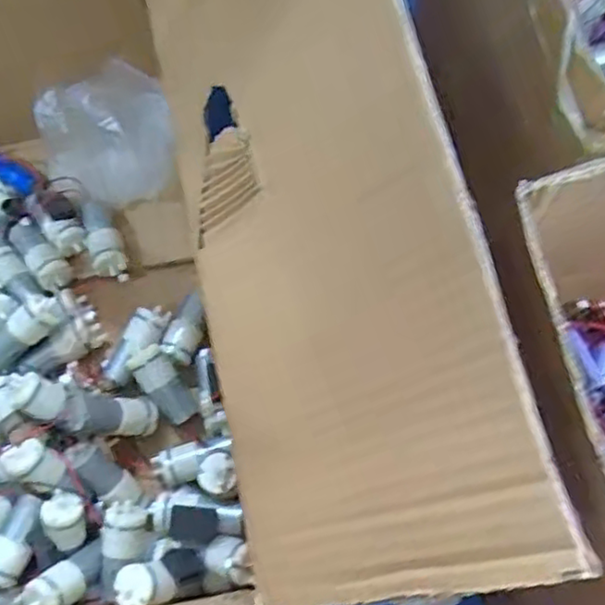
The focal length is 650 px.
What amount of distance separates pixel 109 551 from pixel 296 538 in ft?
0.60

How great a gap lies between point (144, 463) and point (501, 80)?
376 mm

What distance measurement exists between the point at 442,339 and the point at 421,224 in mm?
46

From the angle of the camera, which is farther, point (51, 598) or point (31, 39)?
point (31, 39)

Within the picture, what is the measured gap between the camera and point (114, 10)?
18.25 inches

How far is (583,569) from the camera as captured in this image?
0.680 feet

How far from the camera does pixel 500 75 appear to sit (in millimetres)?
464

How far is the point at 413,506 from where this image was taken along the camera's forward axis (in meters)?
0.25

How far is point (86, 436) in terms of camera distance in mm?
467

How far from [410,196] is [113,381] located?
1.018ft

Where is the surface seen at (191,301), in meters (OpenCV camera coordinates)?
(-0.084, 0.000, 0.496)

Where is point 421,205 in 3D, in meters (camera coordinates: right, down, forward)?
(0.047, -0.037, 0.257)

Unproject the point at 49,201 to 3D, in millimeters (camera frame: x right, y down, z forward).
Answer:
(-202, -80, 524)

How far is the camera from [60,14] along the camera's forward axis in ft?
1.52

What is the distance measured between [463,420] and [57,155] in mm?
439

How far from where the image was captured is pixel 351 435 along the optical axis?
269mm

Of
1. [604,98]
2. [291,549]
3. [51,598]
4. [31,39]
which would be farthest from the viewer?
[31,39]

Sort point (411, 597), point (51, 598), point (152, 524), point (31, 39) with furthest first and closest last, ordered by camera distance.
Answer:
point (31, 39)
point (152, 524)
point (51, 598)
point (411, 597)

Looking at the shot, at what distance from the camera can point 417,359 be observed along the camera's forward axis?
9.87 inches

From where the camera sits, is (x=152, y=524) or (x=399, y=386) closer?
(x=399, y=386)

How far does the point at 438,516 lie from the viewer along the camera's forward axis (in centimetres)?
24.3

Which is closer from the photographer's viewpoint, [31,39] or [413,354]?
[413,354]

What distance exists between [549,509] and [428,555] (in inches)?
2.10
